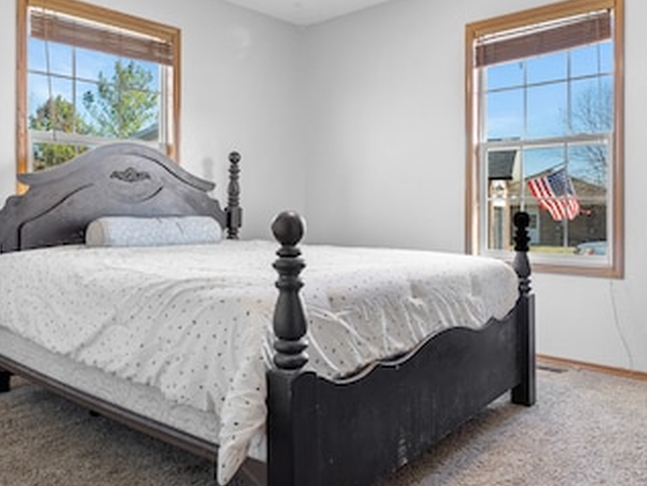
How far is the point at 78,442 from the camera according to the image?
8.28ft

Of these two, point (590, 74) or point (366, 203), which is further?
point (366, 203)

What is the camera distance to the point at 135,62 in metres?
4.03

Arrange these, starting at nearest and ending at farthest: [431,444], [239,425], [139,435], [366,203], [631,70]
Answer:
[239,425] → [431,444] → [139,435] → [631,70] → [366,203]

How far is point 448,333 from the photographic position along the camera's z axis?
2198 mm

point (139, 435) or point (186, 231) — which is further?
point (186, 231)

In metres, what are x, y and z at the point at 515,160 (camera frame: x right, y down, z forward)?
(1.34, -0.58, 3.84)

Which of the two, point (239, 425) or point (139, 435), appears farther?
point (139, 435)

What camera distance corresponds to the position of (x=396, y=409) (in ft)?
6.27

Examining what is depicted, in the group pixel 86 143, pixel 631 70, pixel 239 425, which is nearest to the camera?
pixel 239 425

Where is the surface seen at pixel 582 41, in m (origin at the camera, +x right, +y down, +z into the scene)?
(1.65, -1.27, 3.44)

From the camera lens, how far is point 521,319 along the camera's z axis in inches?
109

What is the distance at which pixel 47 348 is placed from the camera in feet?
8.07

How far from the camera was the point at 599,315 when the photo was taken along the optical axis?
342 centimetres

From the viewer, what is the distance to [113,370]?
2.07m

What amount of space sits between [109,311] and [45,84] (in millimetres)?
2190

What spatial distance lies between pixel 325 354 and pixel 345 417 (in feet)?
0.66

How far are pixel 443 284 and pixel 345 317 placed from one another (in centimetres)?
61

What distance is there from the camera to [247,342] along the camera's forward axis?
62.3 inches

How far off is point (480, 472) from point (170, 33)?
3548 millimetres

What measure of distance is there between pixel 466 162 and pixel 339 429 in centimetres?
275

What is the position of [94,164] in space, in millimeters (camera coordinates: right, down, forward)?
(-1388, -490, 3560)

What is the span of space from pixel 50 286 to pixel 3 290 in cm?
45
